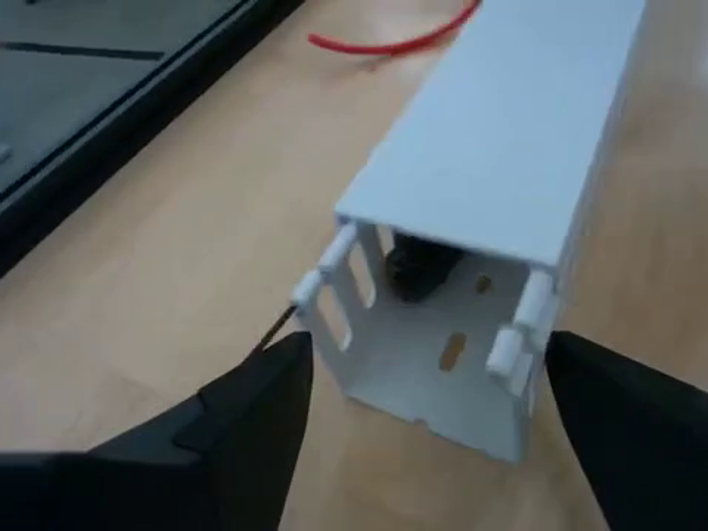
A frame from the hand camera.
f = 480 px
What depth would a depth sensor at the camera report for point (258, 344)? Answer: 154mm
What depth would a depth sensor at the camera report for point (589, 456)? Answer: 86mm
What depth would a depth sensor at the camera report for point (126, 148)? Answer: 243mm
